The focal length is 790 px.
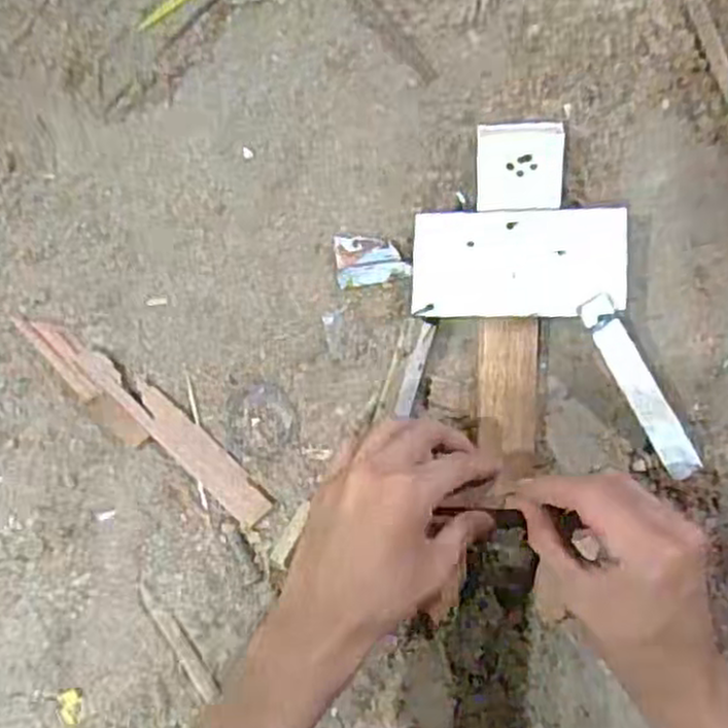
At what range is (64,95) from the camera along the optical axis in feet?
1.65

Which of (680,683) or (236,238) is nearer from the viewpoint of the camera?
(680,683)

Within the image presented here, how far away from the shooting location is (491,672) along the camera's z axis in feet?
1.55

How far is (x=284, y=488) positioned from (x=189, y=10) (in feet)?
0.97

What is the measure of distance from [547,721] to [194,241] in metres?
0.37

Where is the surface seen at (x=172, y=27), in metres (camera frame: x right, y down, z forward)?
(-0.115, -0.201, 0.501)

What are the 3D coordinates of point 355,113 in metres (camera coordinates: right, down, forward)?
(-0.004, -0.151, 0.497)

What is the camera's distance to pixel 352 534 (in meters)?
0.39

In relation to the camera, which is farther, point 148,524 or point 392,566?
point 148,524

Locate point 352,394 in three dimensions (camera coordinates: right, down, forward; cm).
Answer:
(-0.7, 2.0, 49.3)

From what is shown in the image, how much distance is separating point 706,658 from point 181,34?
456 millimetres

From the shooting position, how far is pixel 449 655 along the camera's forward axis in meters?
0.47

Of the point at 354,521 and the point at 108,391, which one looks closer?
the point at 354,521

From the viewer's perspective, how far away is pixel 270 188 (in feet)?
1.62

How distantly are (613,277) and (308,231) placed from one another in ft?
0.61

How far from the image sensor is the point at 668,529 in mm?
368

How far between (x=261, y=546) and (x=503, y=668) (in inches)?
6.59

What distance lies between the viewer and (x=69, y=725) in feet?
1.53

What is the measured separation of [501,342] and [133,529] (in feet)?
0.83

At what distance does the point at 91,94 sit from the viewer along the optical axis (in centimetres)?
50.1

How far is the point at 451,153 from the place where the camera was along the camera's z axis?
1.633 ft
